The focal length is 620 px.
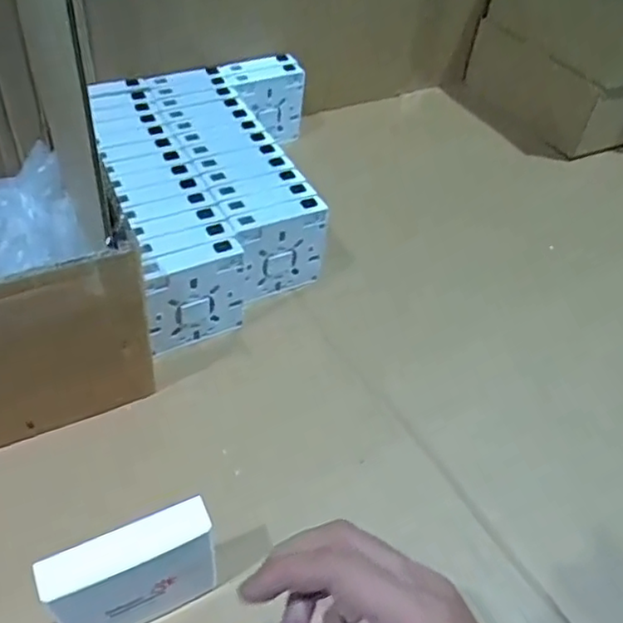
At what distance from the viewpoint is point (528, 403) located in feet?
1.562

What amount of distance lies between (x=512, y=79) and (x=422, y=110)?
0.157m

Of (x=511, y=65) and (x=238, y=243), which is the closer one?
(x=238, y=243)

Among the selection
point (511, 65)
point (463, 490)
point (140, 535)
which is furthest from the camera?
point (511, 65)

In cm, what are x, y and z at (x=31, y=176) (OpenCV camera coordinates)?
(-24.9, -12.0, 55.5)

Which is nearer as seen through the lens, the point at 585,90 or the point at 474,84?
the point at 585,90

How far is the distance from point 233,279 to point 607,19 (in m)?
0.508

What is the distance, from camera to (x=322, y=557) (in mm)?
272

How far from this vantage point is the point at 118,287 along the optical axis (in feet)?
1.284

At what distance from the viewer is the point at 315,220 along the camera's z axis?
0.529 metres

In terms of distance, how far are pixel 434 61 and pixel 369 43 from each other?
9.2 centimetres

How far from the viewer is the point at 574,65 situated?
73.1 centimetres

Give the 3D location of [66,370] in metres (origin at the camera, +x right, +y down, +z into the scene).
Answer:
(-0.169, 0.041, 0.429)

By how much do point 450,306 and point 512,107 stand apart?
43.4 cm

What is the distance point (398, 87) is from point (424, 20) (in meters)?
0.091

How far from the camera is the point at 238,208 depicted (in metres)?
0.513

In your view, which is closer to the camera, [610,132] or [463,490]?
[463,490]

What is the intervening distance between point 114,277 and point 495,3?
2.148 feet

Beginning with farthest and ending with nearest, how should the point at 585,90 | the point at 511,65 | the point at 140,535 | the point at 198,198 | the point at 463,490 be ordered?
the point at 511,65 > the point at 585,90 > the point at 198,198 > the point at 463,490 > the point at 140,535

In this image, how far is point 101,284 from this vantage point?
0.381 m

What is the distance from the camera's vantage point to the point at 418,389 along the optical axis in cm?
50.4

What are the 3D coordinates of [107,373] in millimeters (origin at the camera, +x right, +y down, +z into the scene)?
(-146, 44, 445)

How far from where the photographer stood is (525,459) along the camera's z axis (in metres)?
0.463
